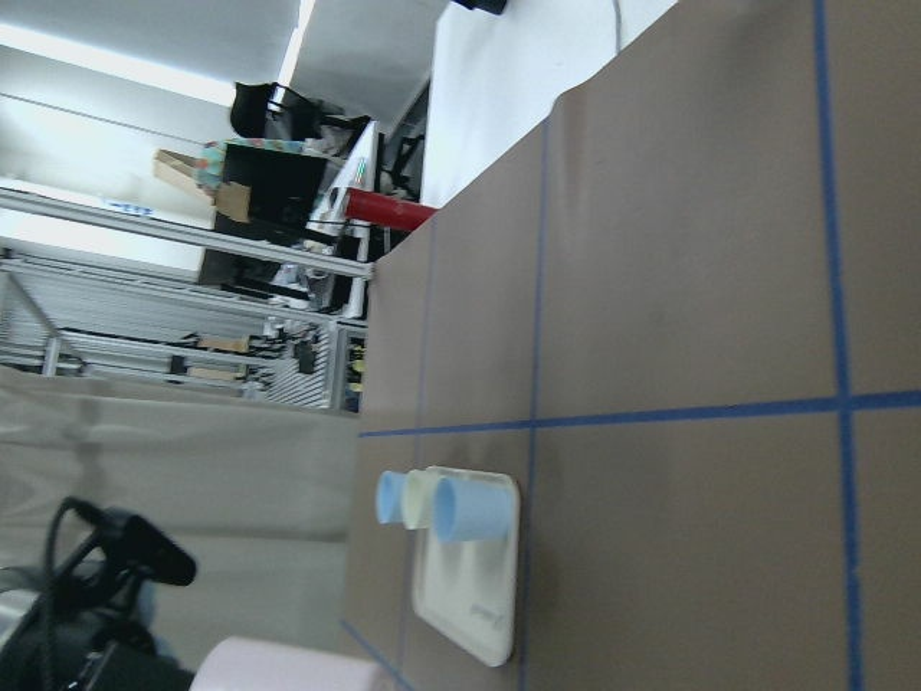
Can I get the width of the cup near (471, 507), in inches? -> I'd estimate 2.7 in.
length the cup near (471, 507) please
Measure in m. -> Roughly 0.096 m at its longest.
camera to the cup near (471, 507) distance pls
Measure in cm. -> Depth: 75.5 cm.
